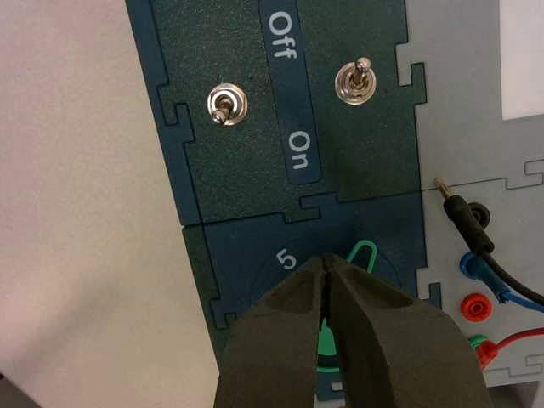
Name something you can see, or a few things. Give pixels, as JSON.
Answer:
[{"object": "knob", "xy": [329, 342]}]

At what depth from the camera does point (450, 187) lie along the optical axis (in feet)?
0.50

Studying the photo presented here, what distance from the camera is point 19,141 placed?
259 millimetres

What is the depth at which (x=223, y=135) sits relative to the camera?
15.8cm

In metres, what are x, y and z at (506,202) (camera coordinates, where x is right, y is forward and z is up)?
(0.105, 0.153, 0.001)

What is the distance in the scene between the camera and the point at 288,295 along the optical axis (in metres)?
0.10

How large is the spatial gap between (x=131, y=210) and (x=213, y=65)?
0.15 m

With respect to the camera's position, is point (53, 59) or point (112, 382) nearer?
point (53, 59)

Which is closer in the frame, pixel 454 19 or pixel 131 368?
pixel 454 19

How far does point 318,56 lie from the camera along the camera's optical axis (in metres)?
0.14

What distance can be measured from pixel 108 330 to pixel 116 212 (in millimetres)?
99

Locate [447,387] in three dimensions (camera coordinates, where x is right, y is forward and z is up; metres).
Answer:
(0.034, 0.067, -0.036)

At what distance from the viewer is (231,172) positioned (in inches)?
6.36

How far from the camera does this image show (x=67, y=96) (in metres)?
0.25

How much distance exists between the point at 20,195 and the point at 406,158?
0.26 meters

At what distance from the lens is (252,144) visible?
157mm

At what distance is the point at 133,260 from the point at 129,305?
0.126 ft

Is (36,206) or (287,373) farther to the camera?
(36,206)
